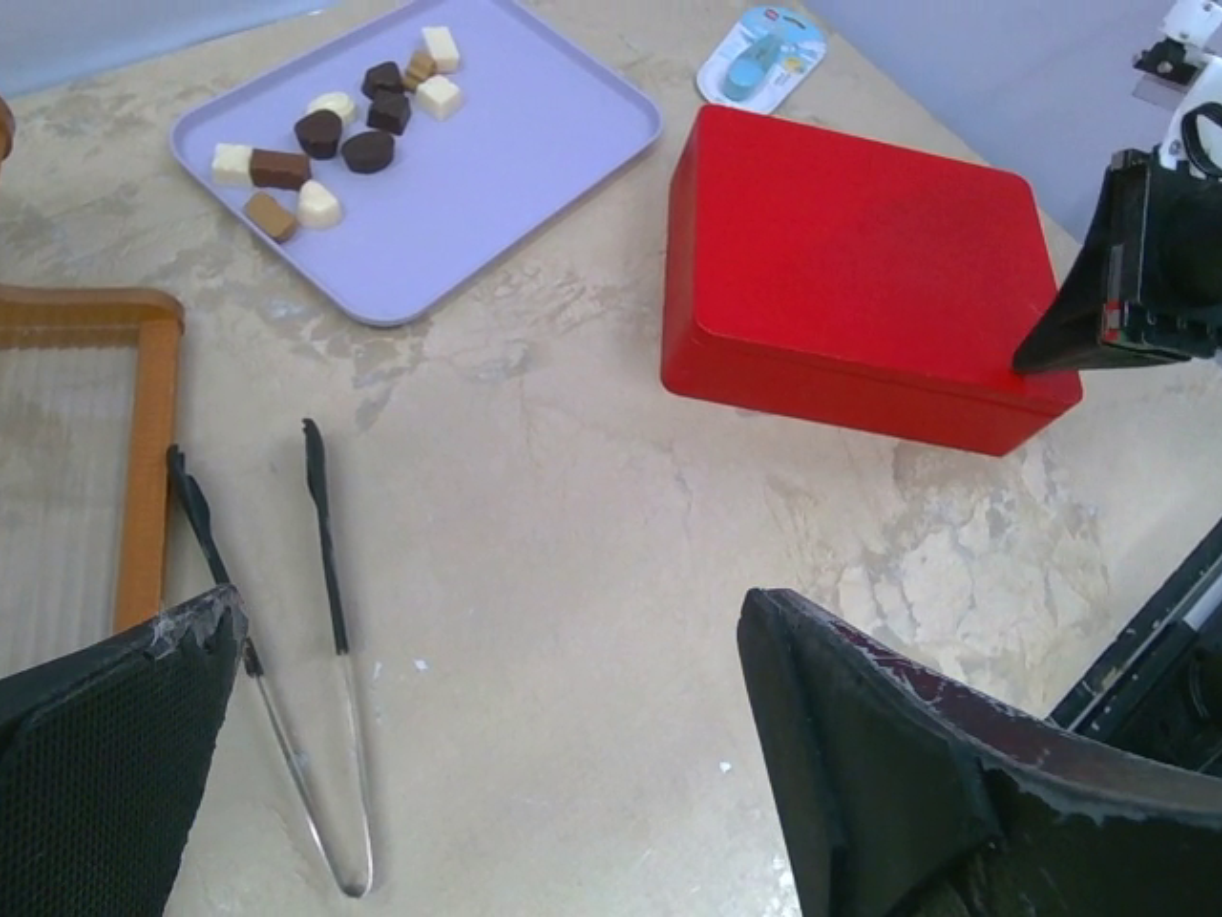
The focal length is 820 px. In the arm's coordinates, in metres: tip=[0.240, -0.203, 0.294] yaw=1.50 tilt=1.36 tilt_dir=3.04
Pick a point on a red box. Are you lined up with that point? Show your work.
Red box: pixel (863, 287)
Where the gripper would land if it went straight down: (447, 812)
Gap right in the picture ≈ 0.230 m
Gap up in the picture ≈ 0.293 m
Picture right, in the arm's axes = (cos(yaw), sin(yaw)) = (cos(1.50), sin(1.50)) = (0.071, 0.997)
Picture up, in the arm's axes = (-sin(yaw), cos(yaw)) = (-0.997, 0.071)
Move = gap right × picture right + gap up × picture up = 0.230 × (0.071, 0.997) + 0.293 × (-0.997, 0.071) = (-0.276, 0.250) m
Target = tip + move = (0.240, -0.203) + (-0.276, 0.250) = (-0.036, 0.047) m
Length of the move = √((-0.276)² + 0.250²) = 0.372 m
Lined up (within 0.02 m)? 0.372 ≥ 0.02, so no
